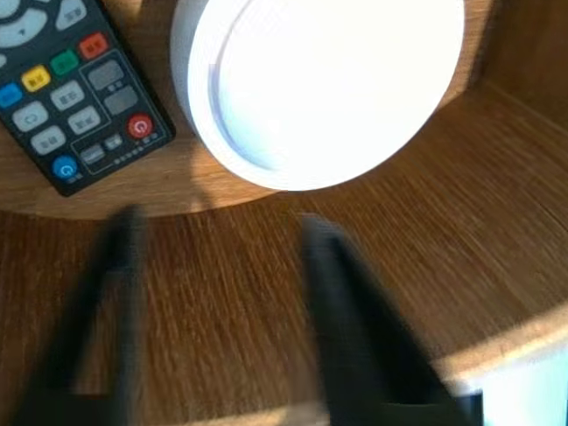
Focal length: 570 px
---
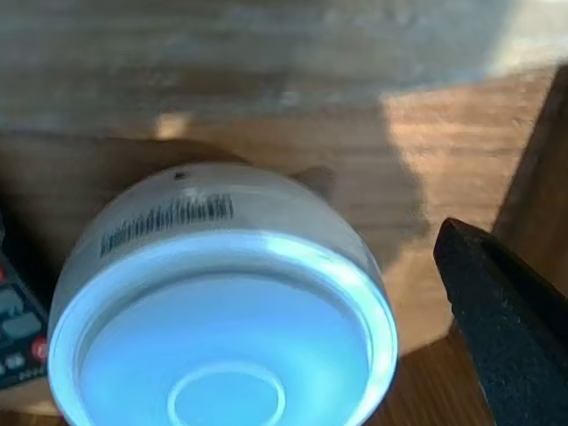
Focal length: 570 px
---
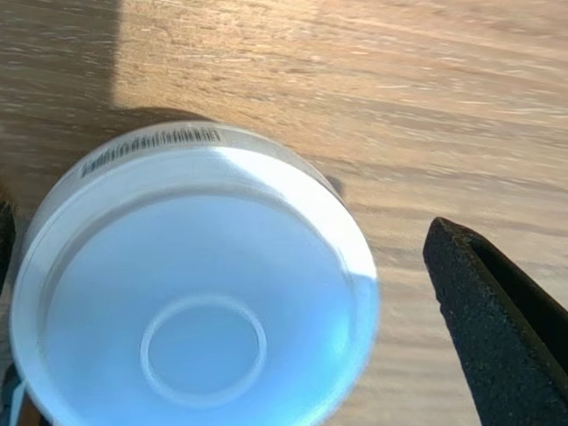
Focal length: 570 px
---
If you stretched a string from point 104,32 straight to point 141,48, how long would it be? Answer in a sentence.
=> The distance from point 104,32 to point 141,48 is 11 mm.
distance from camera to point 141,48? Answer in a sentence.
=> Relative to the camera, point 141,48 sits at a depth of 165 mm.
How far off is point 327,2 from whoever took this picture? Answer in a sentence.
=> The distance between the camera and point 327,2 comes out to 181 mm.
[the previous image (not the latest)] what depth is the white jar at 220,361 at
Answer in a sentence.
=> The distance between the camera and the white jar at 220,361 comes out to 117 mm.
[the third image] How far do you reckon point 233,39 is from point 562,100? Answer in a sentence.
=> Measured in 3D, the distance from point 233,39 to point 562,100 is 124 mm.
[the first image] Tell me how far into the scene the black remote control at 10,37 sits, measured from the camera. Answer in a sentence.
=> The distance between the camera and the black remote control at 10,37 comes out to 162 mm.
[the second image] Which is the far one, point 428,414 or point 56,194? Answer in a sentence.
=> Checking point 428,414 against point 56,194, the farther from the camera turns out to be point 428,414.
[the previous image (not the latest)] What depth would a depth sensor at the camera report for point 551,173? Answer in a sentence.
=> Measured from the camera, point 551,173 is 175 mm away.
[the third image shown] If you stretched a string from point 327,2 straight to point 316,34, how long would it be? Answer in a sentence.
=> The straight-line distance between point 327,2 and point 316,34 is 10 mm.
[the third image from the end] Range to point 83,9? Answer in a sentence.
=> Along the camera's viewing axis, point 83,9 is 166 mm out.
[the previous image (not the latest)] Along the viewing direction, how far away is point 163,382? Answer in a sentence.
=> Point 163,382 sits 117 mm from the camera.
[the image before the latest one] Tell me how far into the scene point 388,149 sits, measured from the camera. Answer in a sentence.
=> The distance from the camera to point 388,149 is 168 mm.
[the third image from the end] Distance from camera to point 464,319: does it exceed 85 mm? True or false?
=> true
